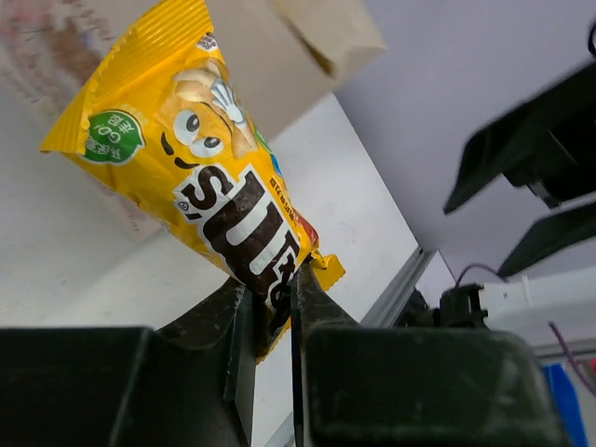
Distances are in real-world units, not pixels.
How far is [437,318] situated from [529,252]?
378 millimetres

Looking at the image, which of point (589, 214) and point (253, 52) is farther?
point (589, 214)

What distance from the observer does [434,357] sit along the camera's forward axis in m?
0.03

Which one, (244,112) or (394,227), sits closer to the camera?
(244,112)

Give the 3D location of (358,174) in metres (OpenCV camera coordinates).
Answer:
(0.140, -0.108, 0.757)

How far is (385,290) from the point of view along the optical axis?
25.87 inches

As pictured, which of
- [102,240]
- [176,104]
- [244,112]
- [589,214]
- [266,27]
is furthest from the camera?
[102,240]

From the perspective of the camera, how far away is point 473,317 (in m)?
0.54

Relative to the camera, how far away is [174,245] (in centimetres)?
39.9

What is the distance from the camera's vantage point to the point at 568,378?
1.02 metres

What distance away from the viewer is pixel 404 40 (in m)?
0.75

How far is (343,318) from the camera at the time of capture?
3.45 inches

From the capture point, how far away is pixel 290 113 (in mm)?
213

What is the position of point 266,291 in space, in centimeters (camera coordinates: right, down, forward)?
(-0.8, 2.0, 11.5)

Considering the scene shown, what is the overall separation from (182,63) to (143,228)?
11.17 inches

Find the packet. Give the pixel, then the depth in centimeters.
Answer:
(191, 182), 9.5 centimeters

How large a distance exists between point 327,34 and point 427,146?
2.151ft

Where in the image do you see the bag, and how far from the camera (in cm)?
(279, 33), 18.8 cm

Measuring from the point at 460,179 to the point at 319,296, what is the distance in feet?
0.69
